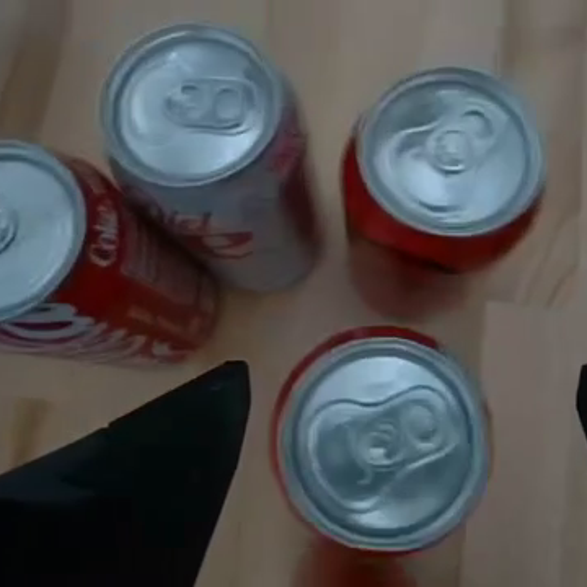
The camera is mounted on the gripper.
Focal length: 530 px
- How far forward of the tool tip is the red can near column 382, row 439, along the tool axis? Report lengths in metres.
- 0.028 m ahead.
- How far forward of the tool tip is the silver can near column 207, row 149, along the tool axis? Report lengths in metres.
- 0.070 m ahead.
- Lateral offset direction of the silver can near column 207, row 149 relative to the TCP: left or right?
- For the silver can near column 207, row 149, it's left.
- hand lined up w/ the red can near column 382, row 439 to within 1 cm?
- nope
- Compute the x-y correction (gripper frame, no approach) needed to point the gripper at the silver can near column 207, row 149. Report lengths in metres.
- Go 0.060 m left and 0.043 m up.
